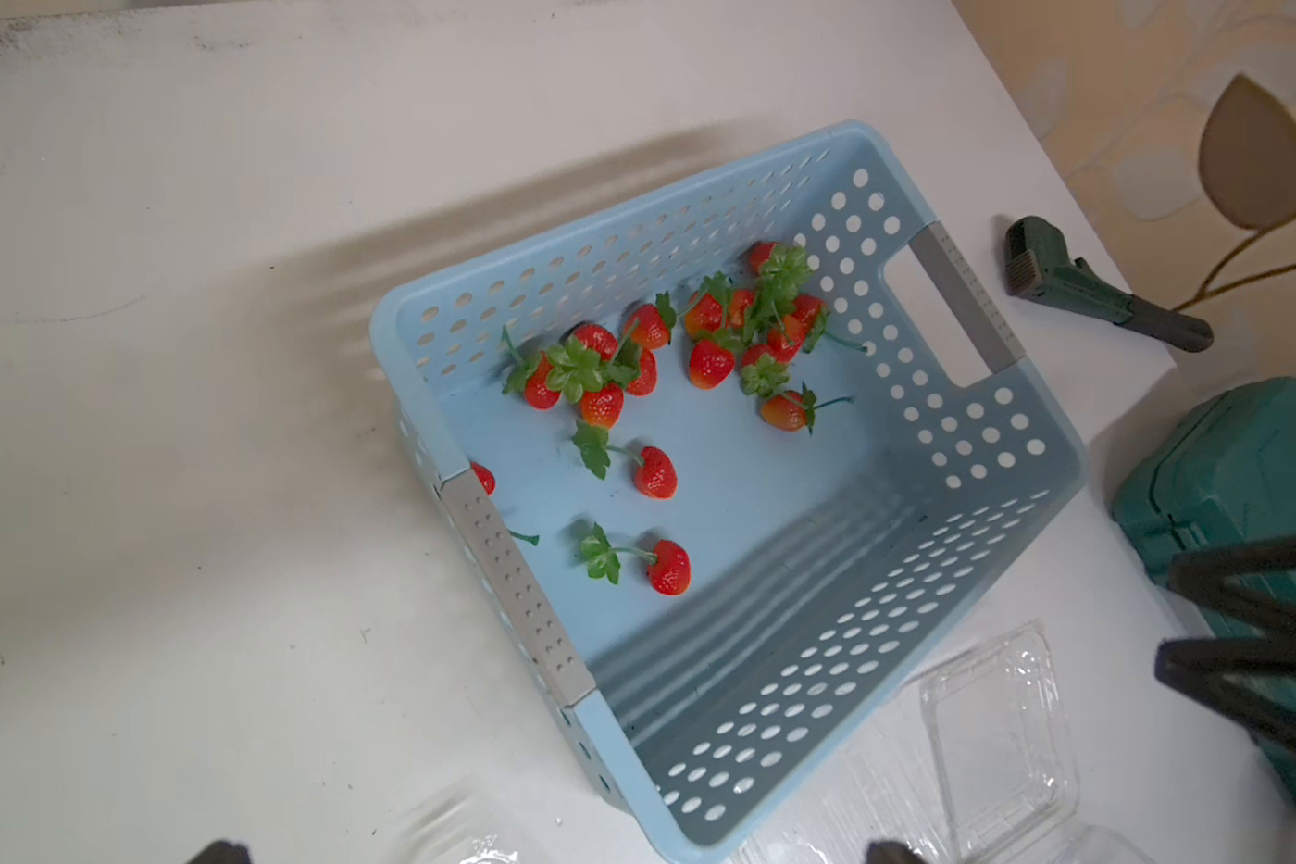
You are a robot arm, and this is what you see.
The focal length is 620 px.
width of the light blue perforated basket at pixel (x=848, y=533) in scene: 21.1 centimeters
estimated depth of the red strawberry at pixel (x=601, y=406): 30.5 centimeters
